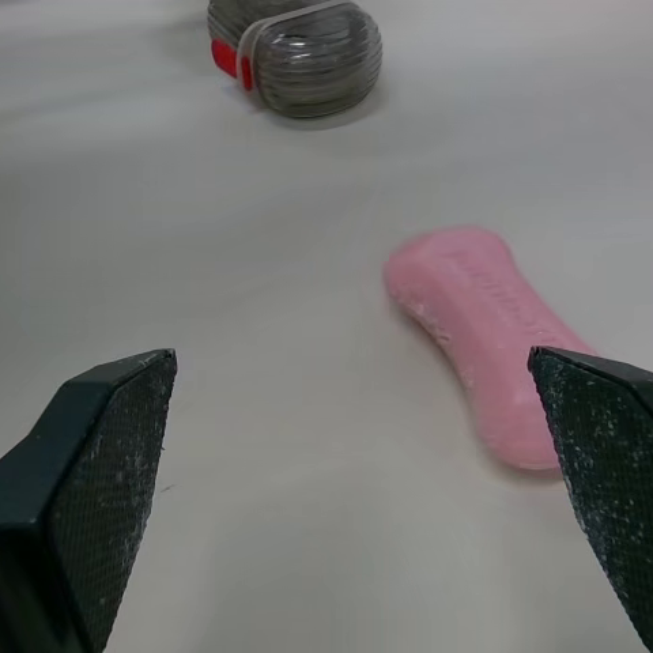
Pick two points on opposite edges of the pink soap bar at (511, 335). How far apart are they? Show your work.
Actual size ~ 3.6 cm
Edges: (456, 371), (551, 310)
Size in pixels = sqrt((551 - 456)**2 + (371 - 310)**2) = 113 px
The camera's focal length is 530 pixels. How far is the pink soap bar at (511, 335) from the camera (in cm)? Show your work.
Depth = focal length * actual size / size in pixels = 530 * 3.6 / 113 = 16.9 cm
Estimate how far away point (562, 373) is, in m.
0.092
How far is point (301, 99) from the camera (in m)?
0.258
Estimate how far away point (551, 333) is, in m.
0.160
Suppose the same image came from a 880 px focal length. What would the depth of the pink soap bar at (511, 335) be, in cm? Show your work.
Depth = focal length * actual size / size in pixels = 880 * 3.6 / 113 = 28.0 cm
